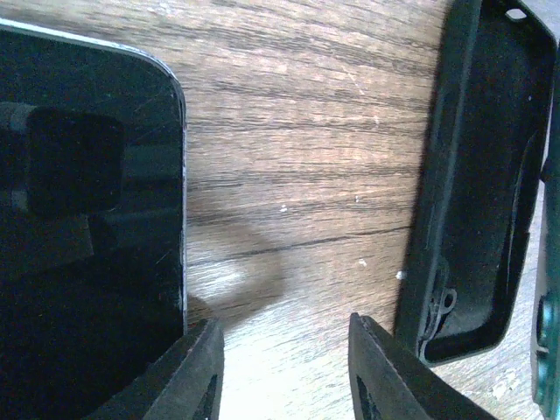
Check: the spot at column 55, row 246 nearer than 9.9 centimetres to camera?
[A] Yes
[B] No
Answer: A
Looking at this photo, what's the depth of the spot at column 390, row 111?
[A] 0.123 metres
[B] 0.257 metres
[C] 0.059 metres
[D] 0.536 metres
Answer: A
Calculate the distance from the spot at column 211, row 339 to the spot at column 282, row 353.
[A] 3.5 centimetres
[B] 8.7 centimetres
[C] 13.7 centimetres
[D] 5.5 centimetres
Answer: A
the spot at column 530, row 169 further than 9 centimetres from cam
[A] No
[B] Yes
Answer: B
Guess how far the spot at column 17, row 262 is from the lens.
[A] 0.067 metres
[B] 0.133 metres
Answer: A
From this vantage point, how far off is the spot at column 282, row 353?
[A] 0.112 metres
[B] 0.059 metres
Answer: A
